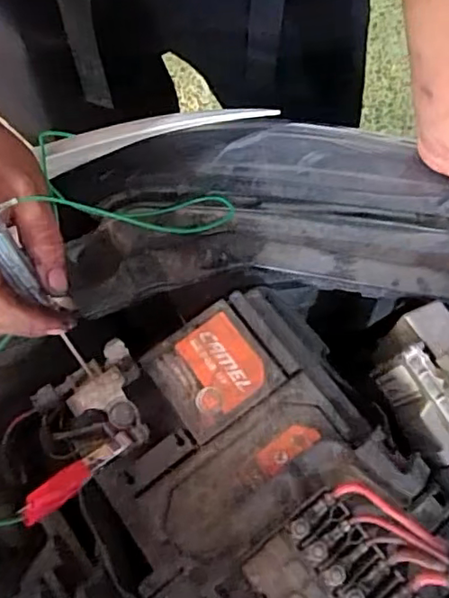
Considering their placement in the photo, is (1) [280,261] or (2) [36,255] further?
(1) [280,261]

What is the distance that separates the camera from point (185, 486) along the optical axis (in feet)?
1.23

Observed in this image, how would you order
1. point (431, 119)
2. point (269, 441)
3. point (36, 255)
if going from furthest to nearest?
point (431, 119), point (269, 441), point (36, 255)

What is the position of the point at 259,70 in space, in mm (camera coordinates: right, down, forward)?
(35, -224, 562)

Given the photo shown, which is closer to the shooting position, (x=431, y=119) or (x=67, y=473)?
(x=67, y=473)

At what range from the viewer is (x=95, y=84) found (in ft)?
1.79

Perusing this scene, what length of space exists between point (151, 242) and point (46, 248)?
0.11 m

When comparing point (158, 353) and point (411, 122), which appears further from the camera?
point (411, 122)

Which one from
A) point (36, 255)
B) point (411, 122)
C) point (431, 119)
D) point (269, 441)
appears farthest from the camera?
point (411, 122)

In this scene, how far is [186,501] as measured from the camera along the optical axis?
0.37 metres

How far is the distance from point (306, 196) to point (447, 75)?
137 millimetres

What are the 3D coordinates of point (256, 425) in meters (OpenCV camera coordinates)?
(0.022, 0.084, 0.385)

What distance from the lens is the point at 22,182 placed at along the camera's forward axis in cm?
34.3

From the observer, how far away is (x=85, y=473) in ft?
1.17

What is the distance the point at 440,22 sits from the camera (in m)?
0.35

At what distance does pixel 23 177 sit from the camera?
1.131 feet

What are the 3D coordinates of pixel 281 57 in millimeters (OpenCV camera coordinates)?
(54, -228, 539)

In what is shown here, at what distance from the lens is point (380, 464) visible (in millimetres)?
367

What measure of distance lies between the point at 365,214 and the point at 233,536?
0.864ft

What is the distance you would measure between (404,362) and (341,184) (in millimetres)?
158

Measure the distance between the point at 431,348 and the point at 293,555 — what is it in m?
0.17

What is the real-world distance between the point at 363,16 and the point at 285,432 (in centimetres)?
45.8

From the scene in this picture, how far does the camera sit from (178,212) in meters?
0.46
